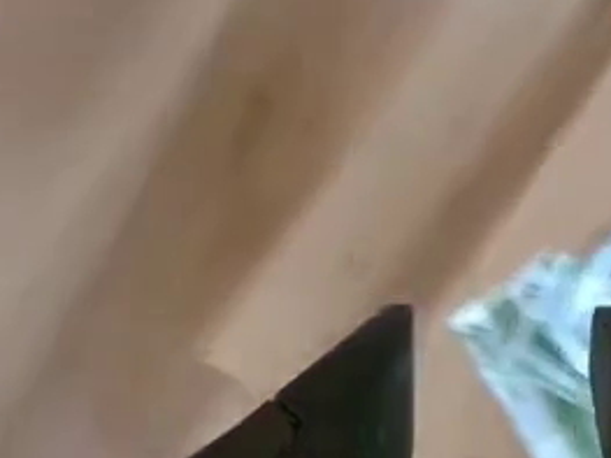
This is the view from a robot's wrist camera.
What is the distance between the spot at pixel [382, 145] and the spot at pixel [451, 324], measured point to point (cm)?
5
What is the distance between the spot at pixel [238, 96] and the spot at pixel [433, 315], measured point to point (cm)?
8
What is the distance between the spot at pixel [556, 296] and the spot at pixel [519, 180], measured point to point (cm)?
3
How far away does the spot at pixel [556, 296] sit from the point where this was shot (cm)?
20
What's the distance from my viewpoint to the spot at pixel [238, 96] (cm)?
19
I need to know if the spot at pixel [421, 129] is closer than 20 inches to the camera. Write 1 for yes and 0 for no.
1
